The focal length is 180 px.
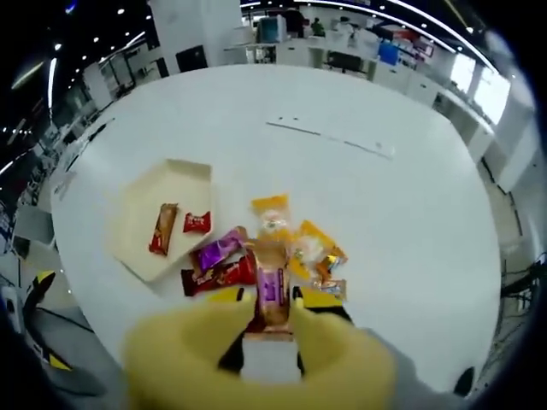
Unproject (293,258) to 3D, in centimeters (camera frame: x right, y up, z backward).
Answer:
(2.7, -5.6, -19.9)

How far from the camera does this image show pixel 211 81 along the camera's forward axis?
624mm

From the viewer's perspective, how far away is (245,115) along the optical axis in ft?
1.32

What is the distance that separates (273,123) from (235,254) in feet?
0.98

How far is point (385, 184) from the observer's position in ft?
0.88

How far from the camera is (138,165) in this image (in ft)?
1.14

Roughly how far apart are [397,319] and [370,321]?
43mm

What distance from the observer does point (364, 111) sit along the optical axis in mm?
408

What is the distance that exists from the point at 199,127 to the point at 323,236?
38.5 centimetres

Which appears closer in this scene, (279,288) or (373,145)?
(279,288)

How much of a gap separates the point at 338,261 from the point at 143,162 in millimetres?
455

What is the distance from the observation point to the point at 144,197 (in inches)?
10.91

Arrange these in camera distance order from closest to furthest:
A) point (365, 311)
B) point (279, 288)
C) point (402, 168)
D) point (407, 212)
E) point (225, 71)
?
point (279, 288) → point (365, 311) → point (407, 212) → point (402, 168) → point (225, 71)

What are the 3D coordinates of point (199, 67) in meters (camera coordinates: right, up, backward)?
(-1.004, 2.025, -1.803)

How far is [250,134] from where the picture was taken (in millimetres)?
356

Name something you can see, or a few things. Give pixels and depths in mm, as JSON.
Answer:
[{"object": "small red packet", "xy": [197, 222], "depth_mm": 228}, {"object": "purple label", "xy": [271, 289], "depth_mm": 104}, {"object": "cream tray", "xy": [141, 213], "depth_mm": 261}, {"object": "long red bar", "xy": [161, 229], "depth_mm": 227}]

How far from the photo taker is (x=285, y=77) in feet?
1.87
